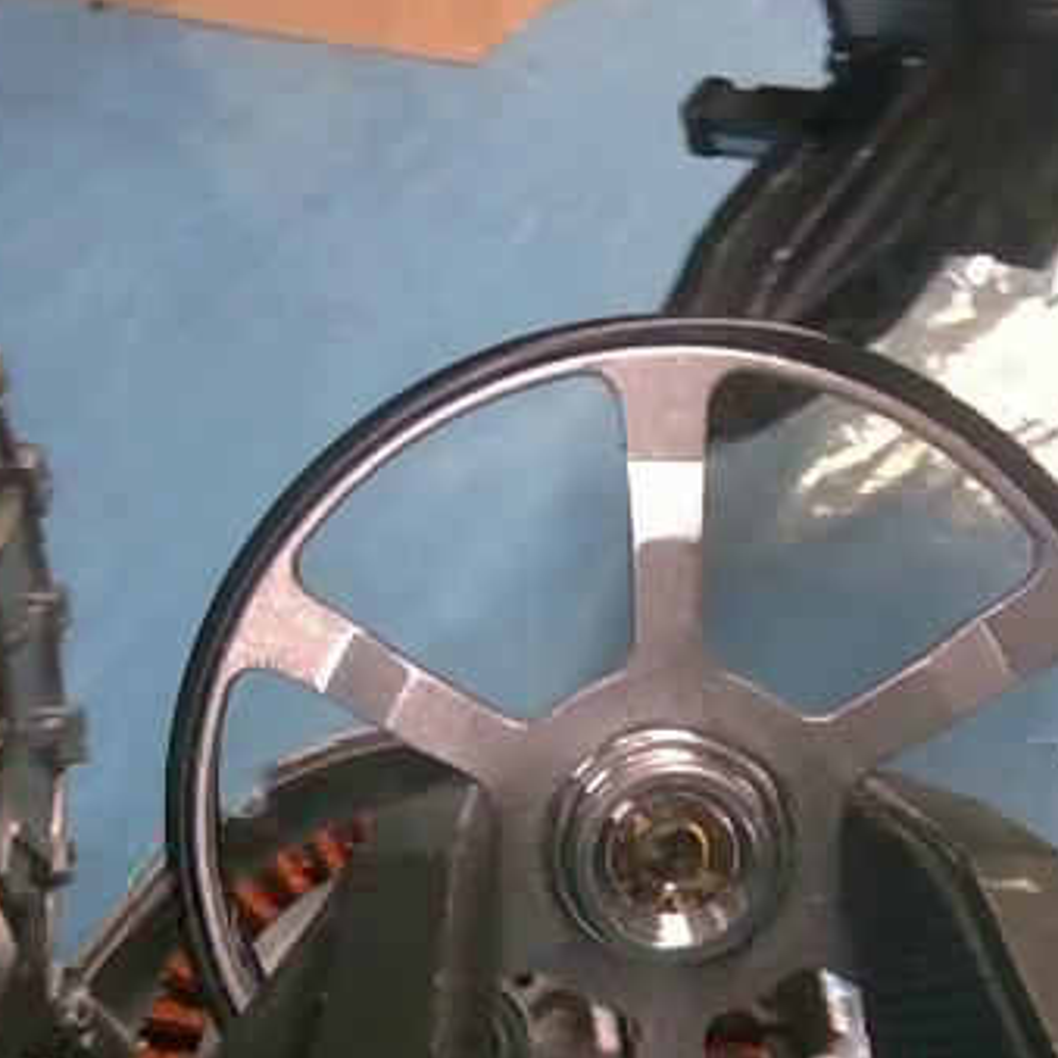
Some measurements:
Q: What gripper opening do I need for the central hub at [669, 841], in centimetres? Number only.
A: 1.8
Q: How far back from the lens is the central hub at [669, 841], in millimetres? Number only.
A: 95
